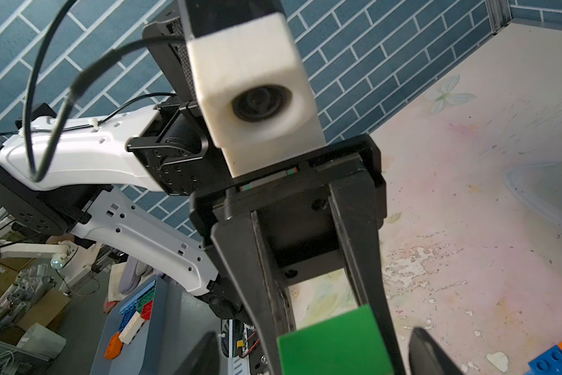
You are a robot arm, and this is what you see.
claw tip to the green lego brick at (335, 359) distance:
0.5 in
